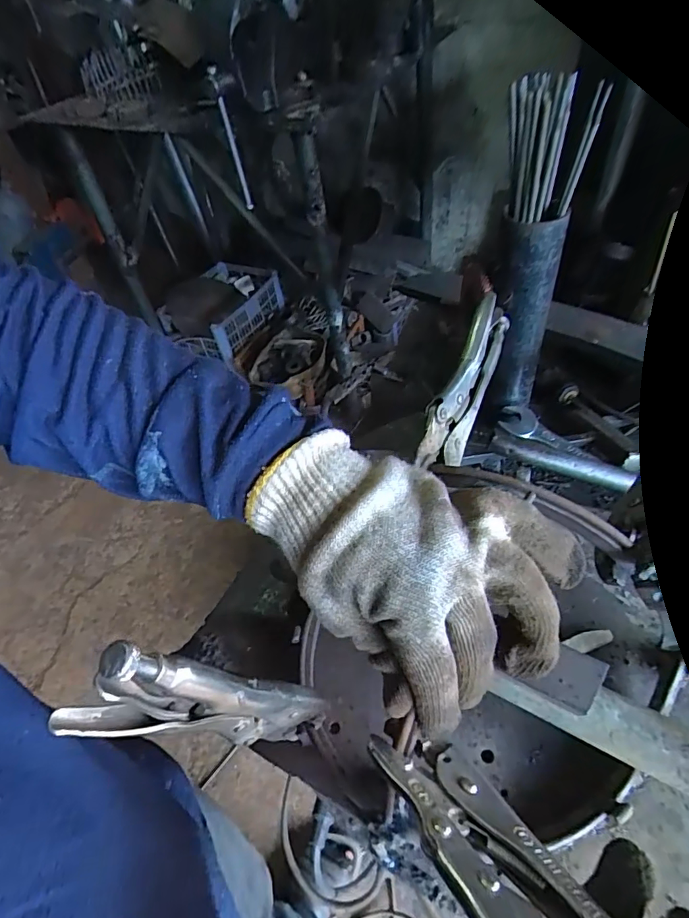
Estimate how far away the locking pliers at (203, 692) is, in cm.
23.6
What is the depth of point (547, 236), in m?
0.377
